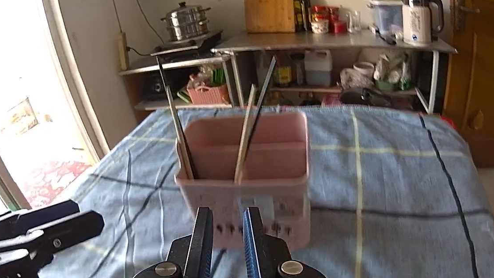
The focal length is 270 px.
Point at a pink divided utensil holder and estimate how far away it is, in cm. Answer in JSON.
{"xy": [265, 171], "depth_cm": 31.0}
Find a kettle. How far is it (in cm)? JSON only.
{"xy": [417, 29], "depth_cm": 87.6}
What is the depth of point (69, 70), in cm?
132.0
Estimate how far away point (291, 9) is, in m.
1.392
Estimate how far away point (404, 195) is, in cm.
33.0
